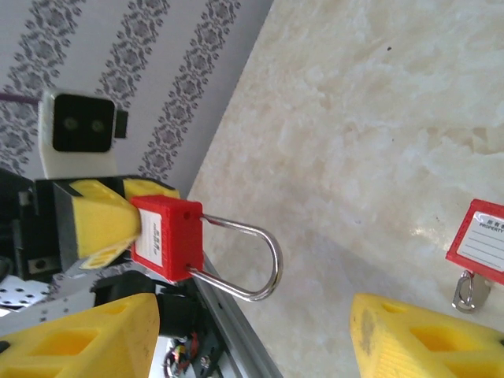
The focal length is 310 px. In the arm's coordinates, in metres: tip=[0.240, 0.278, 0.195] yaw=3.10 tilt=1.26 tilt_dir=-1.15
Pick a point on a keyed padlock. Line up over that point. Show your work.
Keyed padlock: pixel (476, 248)
Where the gripper would land: (497, 348)
Offset right in the picture ≈ 0.017 m (measured in the arm's xy plane; from this camera angle, the point appears left of the landing spot)
Offset up in the picture ≈ 0.053 m
Picture right, in the arm's axes = (cos(yaw), sin(yaw)) = (cos(3.10), sin(3.10)) = (-0.999, 0.042)
Picture up, in the arm's axes = (-sin(yaw), cos(yaw)) = (-0.042, -0.999)
Move = offset right × picture right + offset up × picture up = 0.017 × (-0.999, 0.042) + 0.053 × (-0.042, -0.999) = (-0.019, -0.052) m
New position = tip + move = (0.240, 0.278) + (-0.019, -0.052) = (0.221, 0.226) m
Distance to move = √((-0.019)² + (-0.052)²) = 0.055 m
Lined up already (within 0.02 m)? 0.055 ≥ 0.02, so no
